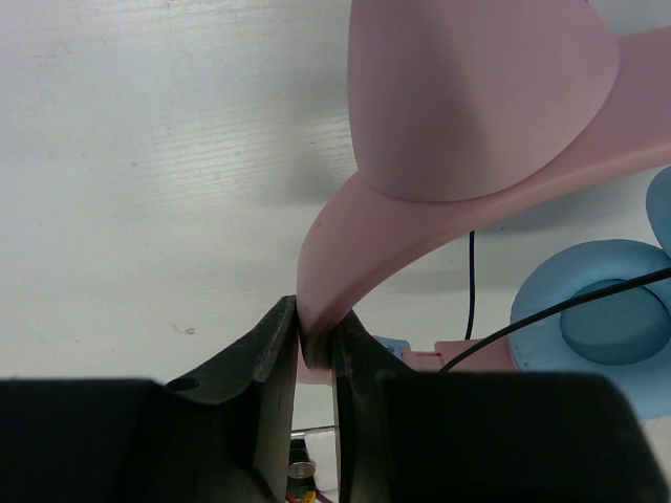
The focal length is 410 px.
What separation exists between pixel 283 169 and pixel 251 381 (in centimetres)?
18.1

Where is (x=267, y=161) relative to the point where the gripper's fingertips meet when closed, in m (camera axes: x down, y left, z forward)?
(-0.072, 0.031, 0.086)

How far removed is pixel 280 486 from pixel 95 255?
0.225 m

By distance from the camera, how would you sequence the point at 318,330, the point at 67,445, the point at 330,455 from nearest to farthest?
1. the point at 67,445
2. the point at 318,330
3. the point at 330,455

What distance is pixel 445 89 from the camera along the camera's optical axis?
9.0 centimetres

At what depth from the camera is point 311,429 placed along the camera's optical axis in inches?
15.18

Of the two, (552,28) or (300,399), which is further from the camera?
(300,399)

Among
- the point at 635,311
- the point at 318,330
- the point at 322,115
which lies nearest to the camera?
the point at 318,330

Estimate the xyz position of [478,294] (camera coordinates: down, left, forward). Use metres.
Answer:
(0.027, -0.109, 0.302)

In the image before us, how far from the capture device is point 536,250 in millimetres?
282

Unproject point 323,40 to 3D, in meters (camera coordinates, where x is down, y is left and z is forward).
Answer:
(-0.108, 0.004, 0.202)

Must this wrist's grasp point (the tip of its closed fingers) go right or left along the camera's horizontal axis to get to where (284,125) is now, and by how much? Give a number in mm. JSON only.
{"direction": "left", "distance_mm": 20}

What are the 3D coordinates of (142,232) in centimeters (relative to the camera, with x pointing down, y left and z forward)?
(-1.6, 11.9, 25.6)

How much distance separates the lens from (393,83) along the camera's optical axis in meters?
0.098

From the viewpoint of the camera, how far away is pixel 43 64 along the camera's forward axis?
0.201 meters

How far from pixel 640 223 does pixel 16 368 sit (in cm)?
47.1

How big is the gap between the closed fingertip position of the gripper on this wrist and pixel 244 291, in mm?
149

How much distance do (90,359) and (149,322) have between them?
0.217 ft

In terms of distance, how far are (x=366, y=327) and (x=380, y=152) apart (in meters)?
0.226

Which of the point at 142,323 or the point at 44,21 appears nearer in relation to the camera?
the point at 44,21

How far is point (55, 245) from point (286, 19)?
19.8 cm

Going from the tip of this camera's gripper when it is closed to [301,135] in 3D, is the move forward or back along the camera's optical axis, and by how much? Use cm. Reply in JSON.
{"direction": "forward", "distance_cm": 7.9}

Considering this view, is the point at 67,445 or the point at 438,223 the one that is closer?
the point at 67,445

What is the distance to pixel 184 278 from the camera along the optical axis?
10.96 inches

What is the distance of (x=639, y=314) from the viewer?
0.175 m

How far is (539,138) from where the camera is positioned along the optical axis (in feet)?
0.271

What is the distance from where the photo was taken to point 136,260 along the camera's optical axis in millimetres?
268
